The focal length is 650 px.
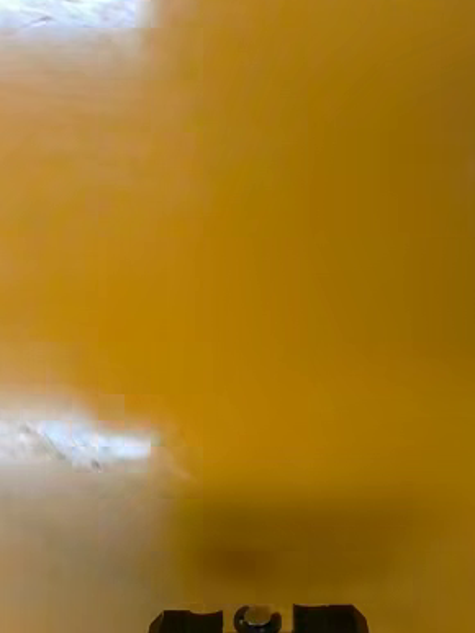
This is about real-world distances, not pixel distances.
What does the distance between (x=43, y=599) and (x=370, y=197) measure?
0.09 meters

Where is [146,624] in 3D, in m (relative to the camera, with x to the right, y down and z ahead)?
(-0.017, 0.056, 0.117)

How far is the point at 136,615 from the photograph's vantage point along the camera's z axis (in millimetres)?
116

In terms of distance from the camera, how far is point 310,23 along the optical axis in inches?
2.94

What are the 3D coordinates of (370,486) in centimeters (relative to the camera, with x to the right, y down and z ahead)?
(2.1, 2.7, 10.1)

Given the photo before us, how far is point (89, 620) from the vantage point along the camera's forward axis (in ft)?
0.38

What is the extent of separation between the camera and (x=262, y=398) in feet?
0.31

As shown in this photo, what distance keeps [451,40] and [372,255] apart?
2.8 centimetres

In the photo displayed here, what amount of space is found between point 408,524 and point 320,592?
0.069 feet

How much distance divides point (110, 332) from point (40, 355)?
11mm

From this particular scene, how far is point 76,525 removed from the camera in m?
0.11

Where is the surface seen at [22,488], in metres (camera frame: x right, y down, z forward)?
(-0.035, 0.028, 0.105)

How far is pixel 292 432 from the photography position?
0.321 feet

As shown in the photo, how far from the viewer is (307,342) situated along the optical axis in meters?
0.09

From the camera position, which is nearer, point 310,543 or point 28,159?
point 28,159

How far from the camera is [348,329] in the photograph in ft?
0.30

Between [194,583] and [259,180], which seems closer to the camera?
[259,180]

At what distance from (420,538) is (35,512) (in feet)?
0.21

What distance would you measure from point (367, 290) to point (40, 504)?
0.06 metres

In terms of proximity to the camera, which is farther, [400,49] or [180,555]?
[180,555]

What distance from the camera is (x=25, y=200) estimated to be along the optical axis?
8.5 cm
